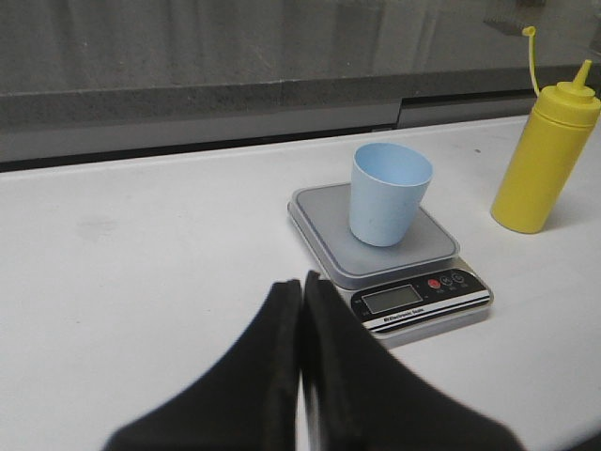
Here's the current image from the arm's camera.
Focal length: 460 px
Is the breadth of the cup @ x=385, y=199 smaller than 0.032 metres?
No.
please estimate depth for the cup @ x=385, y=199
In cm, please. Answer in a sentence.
Seen from the camera, the cup @ x=385, y=199 lies at a depth of 41.6 centimetres.
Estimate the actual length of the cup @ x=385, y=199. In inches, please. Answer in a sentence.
At full length, the cup @ x=385, y=199 measures close to 4.0 inches.
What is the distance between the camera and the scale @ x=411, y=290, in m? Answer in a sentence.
The camera sees the scale @ x=411, y=290 at a depth of 0.437 metres.
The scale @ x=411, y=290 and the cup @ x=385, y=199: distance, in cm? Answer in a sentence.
From the scale @ x=411, y=290 to the cup @ x=385, y=199 it is 9.3 centimetres.
